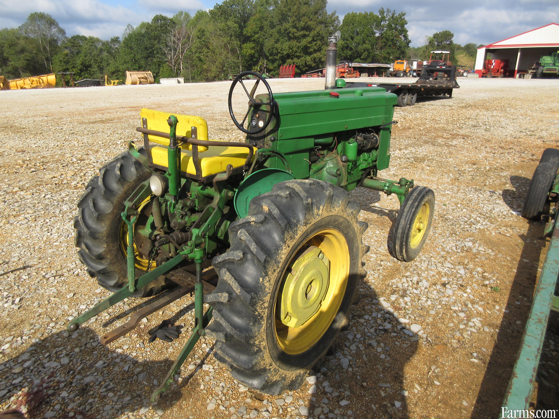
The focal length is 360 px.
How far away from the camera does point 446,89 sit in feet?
56.6

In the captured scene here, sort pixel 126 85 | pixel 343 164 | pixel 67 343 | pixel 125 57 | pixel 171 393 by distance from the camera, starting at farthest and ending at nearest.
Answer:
pixel 125 57
pixel 126 85
pixel 343 164
pixel 67 343
pixel 171 393

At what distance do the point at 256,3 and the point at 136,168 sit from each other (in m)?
66.6

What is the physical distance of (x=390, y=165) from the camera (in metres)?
7.05

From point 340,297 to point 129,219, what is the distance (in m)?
1.61

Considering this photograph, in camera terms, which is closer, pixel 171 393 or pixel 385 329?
pixel 171 393

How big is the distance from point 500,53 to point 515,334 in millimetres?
56720

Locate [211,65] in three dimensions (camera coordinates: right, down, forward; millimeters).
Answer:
(-9486, -20104, 49438)

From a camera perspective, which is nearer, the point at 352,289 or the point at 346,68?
the point at 352,289

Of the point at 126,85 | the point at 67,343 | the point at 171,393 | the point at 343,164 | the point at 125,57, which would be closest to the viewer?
the point at 171,393

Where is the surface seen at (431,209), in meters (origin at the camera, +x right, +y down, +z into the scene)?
(1.70, 0.01, 3.97)

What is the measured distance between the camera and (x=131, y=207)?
8.20 ft

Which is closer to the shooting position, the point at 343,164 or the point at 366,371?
the point at 366,371

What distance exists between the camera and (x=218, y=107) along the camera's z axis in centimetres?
1371

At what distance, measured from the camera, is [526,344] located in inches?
81.6

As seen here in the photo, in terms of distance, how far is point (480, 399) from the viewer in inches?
88.7

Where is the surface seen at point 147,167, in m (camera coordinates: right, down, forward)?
(-1.03, -0.32, 2.77)

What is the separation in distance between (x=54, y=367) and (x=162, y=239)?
1.17 m

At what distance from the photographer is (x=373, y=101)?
379 cm

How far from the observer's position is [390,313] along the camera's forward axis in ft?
9.93

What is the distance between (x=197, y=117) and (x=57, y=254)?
2785mm

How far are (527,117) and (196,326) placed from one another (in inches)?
556

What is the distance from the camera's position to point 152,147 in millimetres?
2504
